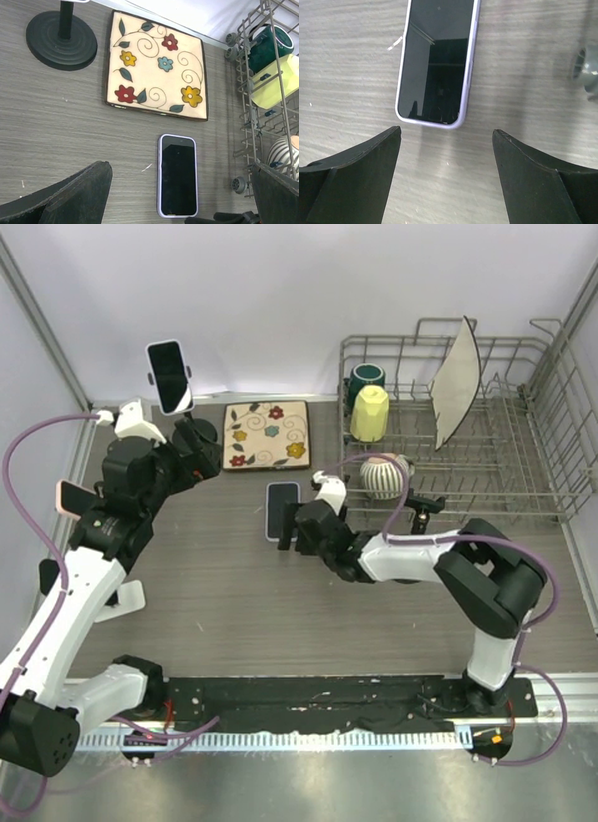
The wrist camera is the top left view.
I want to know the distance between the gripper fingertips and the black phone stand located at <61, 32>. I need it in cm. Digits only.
37.1
